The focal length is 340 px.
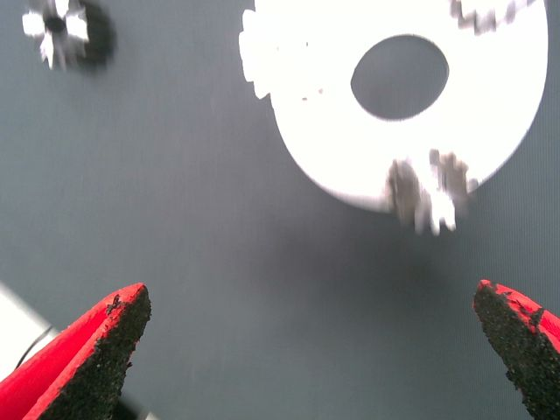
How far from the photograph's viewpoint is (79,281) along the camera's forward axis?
232 millimetres

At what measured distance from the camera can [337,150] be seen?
18.6 cm

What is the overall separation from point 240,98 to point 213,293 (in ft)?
0.418

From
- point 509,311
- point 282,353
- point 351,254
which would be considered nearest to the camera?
point 509,311

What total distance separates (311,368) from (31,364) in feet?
0.630

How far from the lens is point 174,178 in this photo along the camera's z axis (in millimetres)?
214

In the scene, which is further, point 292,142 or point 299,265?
point 299,265

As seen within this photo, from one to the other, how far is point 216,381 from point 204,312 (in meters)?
0.053

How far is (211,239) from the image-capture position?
21.9 centimetres

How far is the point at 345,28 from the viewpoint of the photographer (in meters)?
0.169

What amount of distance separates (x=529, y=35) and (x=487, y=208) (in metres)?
0.086

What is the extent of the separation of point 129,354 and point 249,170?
13.4 cm

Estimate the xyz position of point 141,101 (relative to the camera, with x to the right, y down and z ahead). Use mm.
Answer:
(-89, -64, 205)

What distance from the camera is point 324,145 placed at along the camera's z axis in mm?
187

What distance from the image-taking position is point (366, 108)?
17.9 centimetres

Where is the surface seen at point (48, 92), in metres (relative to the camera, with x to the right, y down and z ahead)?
(-0.151, -0.072, 0.213)

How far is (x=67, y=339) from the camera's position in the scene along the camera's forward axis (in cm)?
7.1

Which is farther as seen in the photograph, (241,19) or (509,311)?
(241,19)

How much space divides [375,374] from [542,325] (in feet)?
0.551

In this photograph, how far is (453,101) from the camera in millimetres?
171

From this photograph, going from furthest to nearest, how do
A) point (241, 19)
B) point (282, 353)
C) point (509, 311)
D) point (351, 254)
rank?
point (282, 353) > point (351, 254) > point (241, 19) > point (509, 311)

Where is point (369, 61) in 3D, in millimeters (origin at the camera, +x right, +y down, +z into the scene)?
(44, -74, 173)

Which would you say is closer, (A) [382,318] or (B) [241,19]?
(B) [241,19]
